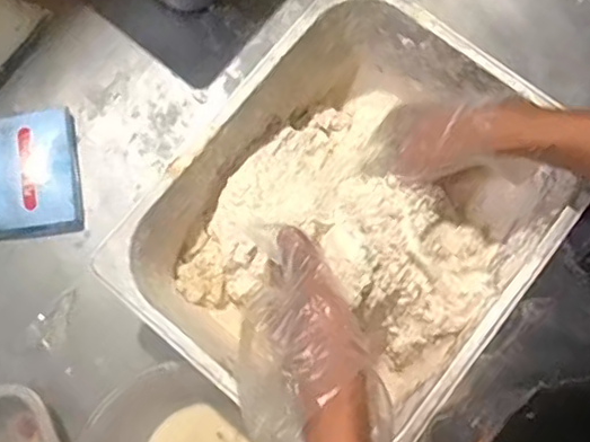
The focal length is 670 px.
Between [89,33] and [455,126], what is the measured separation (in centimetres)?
41.4

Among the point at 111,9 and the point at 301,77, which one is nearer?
the point at 301,77

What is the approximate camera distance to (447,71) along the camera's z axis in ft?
1.852

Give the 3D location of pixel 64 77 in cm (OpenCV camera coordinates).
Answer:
(-23.5, -14.8, 68.2)

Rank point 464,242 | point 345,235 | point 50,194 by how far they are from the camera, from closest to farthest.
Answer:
point 345,235 → point 464,242 → point 50,194

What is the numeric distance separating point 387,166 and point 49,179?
0.326 m

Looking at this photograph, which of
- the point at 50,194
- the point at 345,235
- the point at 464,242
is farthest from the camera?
the point at 50,194

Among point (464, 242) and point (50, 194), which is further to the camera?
point (50, 194)

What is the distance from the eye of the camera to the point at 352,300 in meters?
0.469

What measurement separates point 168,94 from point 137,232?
0.721 feet

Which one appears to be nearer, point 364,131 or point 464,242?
point 464,242

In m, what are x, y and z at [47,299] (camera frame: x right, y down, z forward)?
(-0.233, 0.073, 0.647)

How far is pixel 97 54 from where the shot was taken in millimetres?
689

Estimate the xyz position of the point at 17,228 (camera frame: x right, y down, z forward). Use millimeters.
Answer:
(-261, 6, 640)

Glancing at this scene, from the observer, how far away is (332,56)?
602 mm

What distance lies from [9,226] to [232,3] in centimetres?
31.3

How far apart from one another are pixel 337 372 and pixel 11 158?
40.5cm

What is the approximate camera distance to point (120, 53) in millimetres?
690

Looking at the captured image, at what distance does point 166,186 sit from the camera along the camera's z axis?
517 millimetres

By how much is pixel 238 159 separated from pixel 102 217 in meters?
0.167

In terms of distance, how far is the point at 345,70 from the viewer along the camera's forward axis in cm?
63.5

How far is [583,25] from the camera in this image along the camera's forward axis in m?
0.674

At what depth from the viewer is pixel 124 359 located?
0.640 meters
